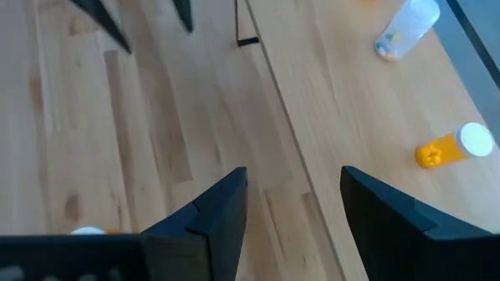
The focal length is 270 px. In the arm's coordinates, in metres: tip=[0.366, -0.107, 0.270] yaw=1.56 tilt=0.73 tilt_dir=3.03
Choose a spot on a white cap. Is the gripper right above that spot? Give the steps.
White cap: pixel (474, 140)
Spot straight below the gripper: (260, 217)
Offset right in the image ≈ 0.148 m
Offset up in the image ≈ 0.044 m
Image right, in the arm's axes = (cos(yaw), sin(yaw)) = (cos(1.56), sin(1.56)) = (0.011, 1.000)
Image up, in the arm's axes = (-sin(yaw), cos(yaw)) = (-1.000, 0.011)
Move = offset right · image right + offset up · image up = 0.148 · (0.011, 1.000) + 0.044 · (-1.000, 0.011) = (-0.042, 0.148) m
Goal = tip + move = (0.366, -0.107) + (-0.042, 0.148) = (0.324, 0.041) m
Distance to move = √((-0.042)² + 0.148²) = 0.154 m
Lined up (within 0.02 m)? 0.154 ≥ 0.02, so no
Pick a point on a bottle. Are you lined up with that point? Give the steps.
Bottle: pixel (416, 16)
Spot straight below the gripper: (260, 217)
Offset right in the image ≈ 0.125 m
Offset up in the image ≈ 0.160 m
Image right, in the arm's axes = (cos(yaw), sin(yaw)) = (cos(1.56), sin(1.56)) = (0.011, 1.000)
Image up, in the arm's axes = (-sin(yaw), cos(yaw)) = (-1.000, 0.011)
Move = offset right · image right + offset up · image up = 0.125 · (0.011, 1.000) + 0.160 · (-1.000, 0.011) = (-0.159, 0.127) m
Goal = tip + move = (0.366, -0.107) + (-0.159, 0.127) = (0.207, 0.020) m
Distance to move = √((-0.159)² + 0.127²) = 0.203 m
Lined up (within 0.02 m)? 0.203 ≥ 0.02, so no
